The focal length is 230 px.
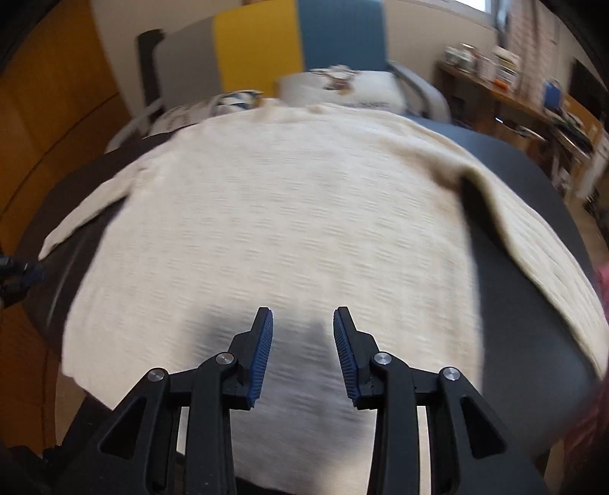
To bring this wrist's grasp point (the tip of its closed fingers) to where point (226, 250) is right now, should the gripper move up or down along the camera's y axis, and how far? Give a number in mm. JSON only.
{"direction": "up", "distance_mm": 42}

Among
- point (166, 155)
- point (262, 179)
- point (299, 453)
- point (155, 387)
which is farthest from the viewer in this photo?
point (166, 155)

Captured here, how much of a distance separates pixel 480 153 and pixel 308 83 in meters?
0.709

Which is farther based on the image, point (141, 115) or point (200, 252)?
point (141, 115)

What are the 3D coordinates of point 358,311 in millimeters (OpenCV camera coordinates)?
(44, 40, 166)

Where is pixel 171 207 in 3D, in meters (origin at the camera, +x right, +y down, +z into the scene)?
(-0.162, -0.063, 0.267)

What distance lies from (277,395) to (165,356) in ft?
0.328

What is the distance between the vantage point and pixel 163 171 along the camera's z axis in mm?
325

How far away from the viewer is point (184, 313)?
184 millimetres

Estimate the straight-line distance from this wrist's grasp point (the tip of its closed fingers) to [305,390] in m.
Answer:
0.058

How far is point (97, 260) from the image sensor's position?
0.238 metres

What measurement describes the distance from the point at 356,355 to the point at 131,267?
0.255 metres

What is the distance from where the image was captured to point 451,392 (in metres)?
0.061

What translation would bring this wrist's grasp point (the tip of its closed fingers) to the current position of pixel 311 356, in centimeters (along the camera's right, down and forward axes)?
(0.9, 3.4, 2.7)

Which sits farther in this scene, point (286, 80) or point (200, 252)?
point (286, 80)

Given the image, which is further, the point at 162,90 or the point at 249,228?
the point at 162,90

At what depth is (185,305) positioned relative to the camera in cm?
18.8

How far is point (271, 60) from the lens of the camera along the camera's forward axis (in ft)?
2.615

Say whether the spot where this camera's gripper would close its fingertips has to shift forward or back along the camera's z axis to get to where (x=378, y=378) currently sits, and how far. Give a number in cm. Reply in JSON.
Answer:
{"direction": "back", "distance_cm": 5.0}

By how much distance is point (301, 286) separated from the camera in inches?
7.29

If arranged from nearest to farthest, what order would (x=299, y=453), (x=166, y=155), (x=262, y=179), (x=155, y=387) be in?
1. (x=155, y=387)
2. (x=299, y=453)
3. (x=262, y=179)
4. (x=166, y=155)

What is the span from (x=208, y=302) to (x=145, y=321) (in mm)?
72

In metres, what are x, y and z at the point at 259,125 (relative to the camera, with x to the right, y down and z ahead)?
(-0.064, -0.218, 0.348)

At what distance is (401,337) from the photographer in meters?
0.150

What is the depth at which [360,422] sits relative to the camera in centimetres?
12.7

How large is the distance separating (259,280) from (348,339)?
4.28 inches

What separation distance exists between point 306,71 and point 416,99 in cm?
53.9
